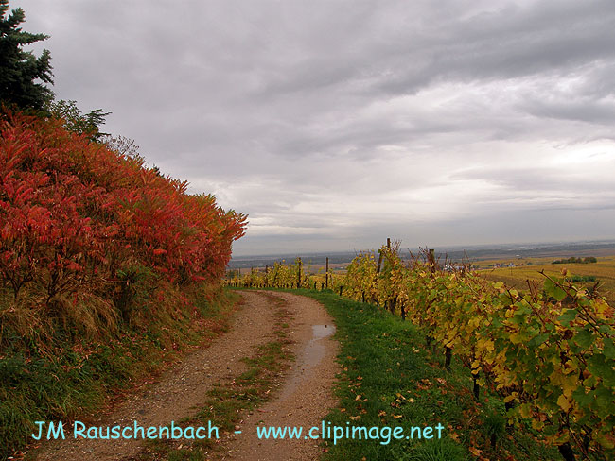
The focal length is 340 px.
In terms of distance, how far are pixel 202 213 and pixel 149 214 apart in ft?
9.86

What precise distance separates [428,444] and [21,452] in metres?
4.31

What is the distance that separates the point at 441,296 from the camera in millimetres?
6211

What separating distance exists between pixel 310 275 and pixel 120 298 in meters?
27.7

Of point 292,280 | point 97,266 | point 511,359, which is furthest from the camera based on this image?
point 292,280

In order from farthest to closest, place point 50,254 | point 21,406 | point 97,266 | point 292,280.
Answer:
point 292,280
point 97,266
point 50,254
point 21,406

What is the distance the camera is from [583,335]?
2232 millimetres

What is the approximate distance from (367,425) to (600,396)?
2734mm

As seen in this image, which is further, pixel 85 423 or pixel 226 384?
pixel 226 384

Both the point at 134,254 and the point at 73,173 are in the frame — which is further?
the point at 73,173

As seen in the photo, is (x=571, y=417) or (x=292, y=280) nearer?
(x=571, y=417)

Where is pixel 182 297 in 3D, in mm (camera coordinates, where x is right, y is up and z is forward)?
(-3161, -1682, 8562)

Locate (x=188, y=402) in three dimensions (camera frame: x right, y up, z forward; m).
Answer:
(-1.75, -2.54, 5.00)

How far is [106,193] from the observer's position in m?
7.99

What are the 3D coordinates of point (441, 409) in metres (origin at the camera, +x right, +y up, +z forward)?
(1.85, -2.48, 4.69)

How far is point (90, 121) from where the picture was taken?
13.5m

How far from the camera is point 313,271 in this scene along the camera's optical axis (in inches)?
1314

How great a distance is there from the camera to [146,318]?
285 inches

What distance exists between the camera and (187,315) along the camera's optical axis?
9.09m

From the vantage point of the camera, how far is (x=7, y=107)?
866 cm

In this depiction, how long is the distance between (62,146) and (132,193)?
2.79 metres

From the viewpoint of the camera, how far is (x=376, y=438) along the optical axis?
3.98m

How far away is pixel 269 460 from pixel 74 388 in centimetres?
286
